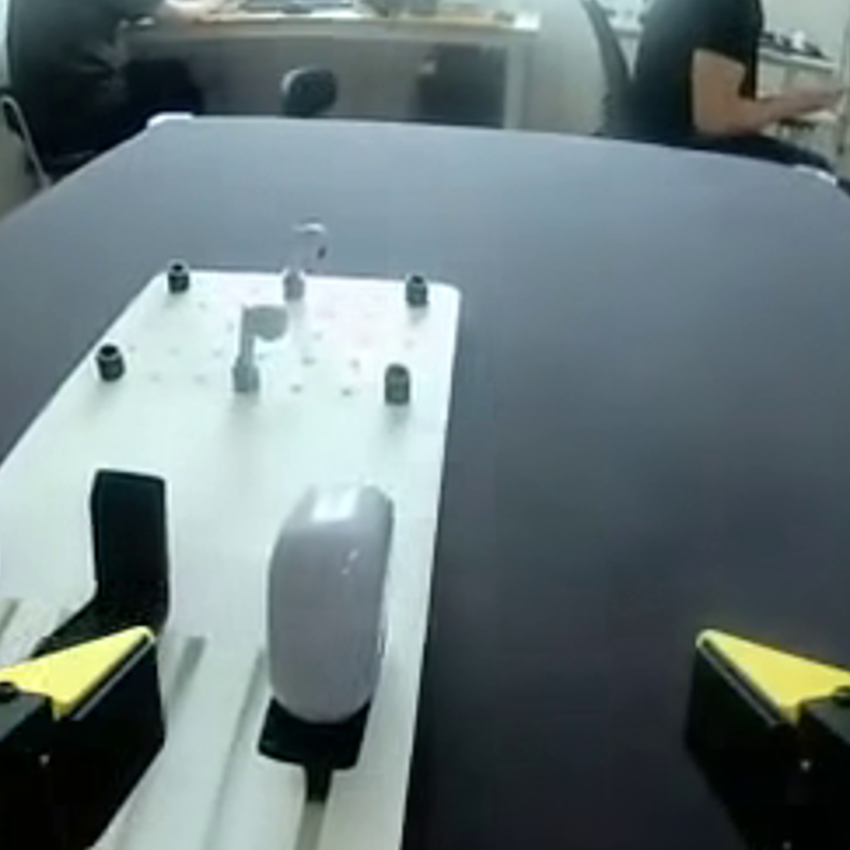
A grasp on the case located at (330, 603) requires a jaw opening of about 23 mm.
